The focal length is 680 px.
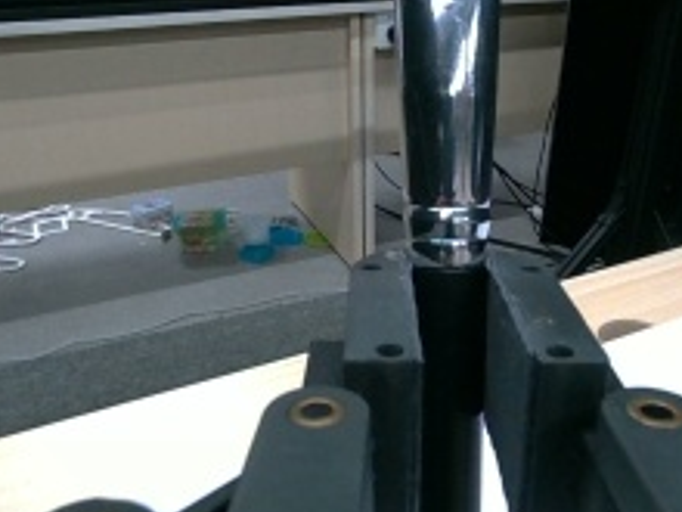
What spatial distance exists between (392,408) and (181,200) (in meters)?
2.220

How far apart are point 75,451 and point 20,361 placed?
52.72 inches

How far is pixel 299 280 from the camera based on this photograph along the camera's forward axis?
6.030ft

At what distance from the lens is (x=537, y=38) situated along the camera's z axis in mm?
1679

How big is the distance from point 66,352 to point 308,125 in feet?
2.499

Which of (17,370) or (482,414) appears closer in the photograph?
(482,414)

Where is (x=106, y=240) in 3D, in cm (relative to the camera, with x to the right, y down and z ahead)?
(-70.2, -4.6, 209.0)

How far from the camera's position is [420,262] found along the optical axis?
103 mm

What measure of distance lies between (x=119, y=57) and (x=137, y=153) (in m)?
0.203

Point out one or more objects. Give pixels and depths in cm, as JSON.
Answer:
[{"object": "upright brush", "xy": [447, 122], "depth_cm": 9.4}]

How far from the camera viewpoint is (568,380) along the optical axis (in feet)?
0.245

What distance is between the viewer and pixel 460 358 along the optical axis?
102 mm

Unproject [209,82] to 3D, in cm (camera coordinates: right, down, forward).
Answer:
(-27.5, -36.7, 145.0)

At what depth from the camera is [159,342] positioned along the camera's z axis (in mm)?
1610

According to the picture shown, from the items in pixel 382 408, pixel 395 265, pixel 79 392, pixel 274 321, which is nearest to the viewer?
pixel 382 408

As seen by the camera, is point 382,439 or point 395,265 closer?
point 382,439

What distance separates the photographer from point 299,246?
79.44 inches

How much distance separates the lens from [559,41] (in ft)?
5.577
